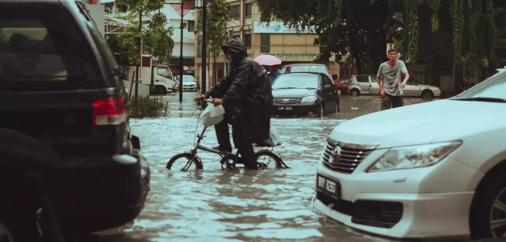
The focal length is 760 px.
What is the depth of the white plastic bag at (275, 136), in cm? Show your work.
Opposite edges: (272, 126), (275, 145)
Real span ~ 24.3 cm
Apparent span = sqrt((275 - 272)**2 + (145 - 126)**2) = 19 px
Distance from the camera = focal length * real span / apparent span = 760 * 24.3 / 19 = 972.0 cm
